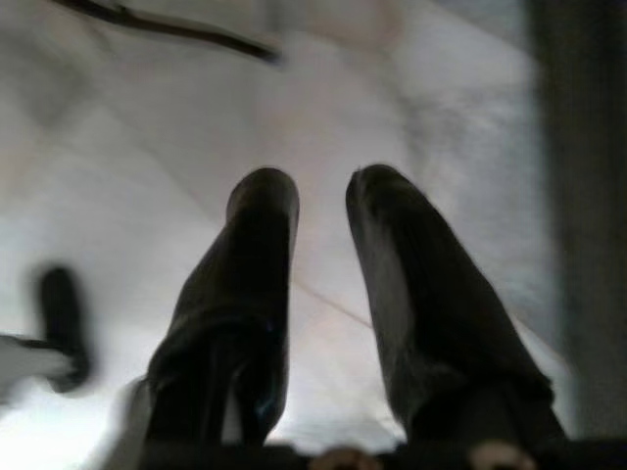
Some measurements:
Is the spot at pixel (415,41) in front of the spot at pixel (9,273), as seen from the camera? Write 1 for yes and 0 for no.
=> 0
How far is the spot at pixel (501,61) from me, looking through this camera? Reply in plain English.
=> That's 772 mm.
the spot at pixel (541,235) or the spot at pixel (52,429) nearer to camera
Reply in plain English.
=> The spot at pixel (52,429) is closer.
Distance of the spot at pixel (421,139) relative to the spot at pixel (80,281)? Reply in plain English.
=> They're about 597 mm apart.
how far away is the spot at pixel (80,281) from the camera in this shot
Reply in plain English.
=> 594 mm.
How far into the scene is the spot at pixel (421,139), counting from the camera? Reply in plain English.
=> 674 mm, roughly.
